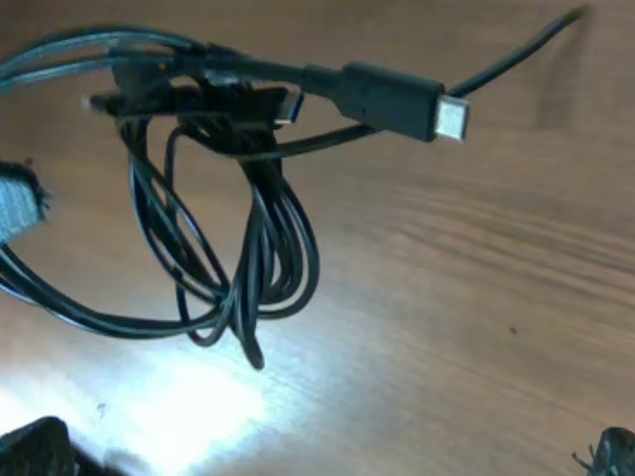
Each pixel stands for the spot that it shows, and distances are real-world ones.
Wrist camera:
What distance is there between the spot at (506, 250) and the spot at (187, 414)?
33.4cm
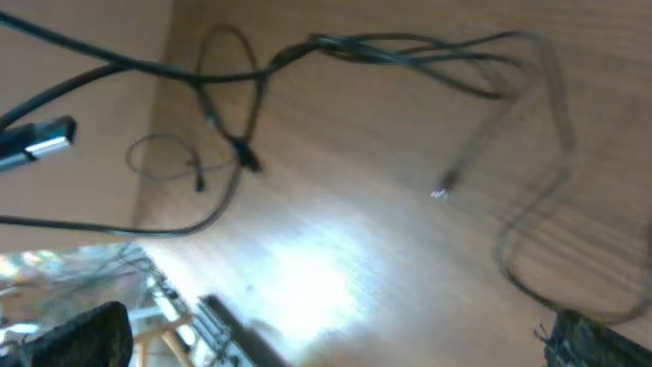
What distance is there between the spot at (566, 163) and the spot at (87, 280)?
270.6cm
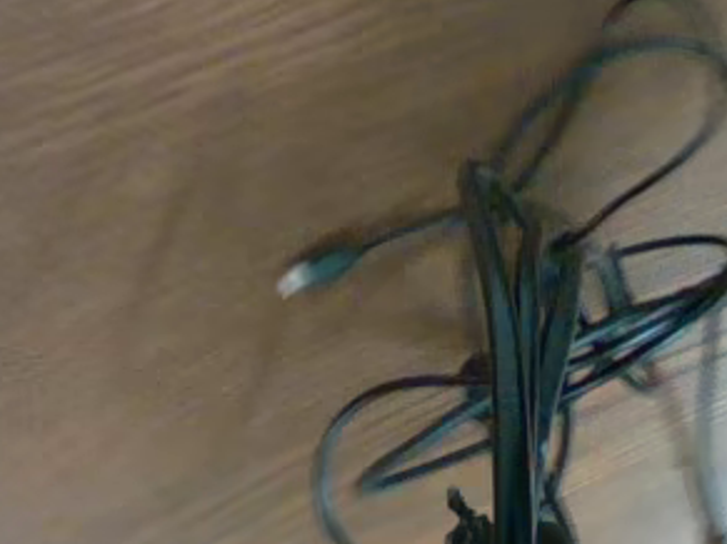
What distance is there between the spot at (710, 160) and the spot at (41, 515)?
28.9cm
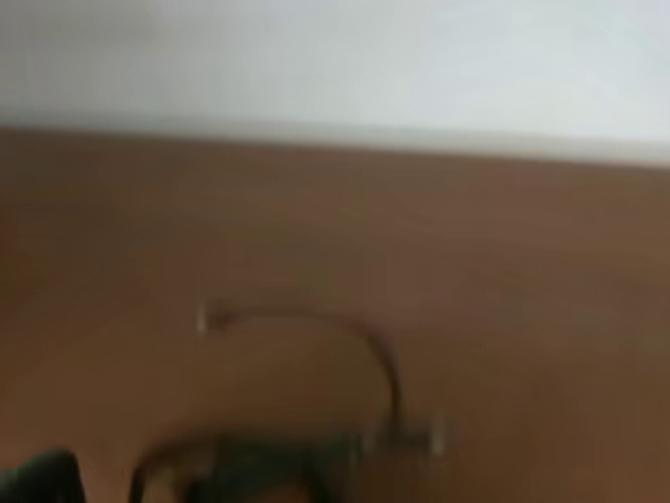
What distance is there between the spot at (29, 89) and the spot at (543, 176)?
71.1cm
